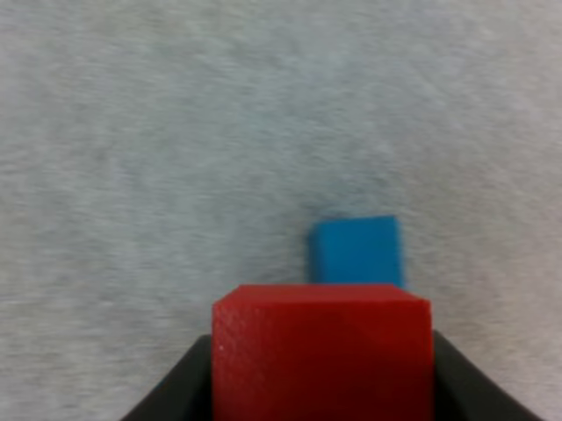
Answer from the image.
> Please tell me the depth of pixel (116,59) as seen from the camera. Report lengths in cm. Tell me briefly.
It's 30.2 centimetres away.
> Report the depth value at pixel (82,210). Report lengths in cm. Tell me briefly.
28.1 centimetres.
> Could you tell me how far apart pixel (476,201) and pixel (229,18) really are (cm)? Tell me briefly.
Somewhere around 18.1 centimetres.
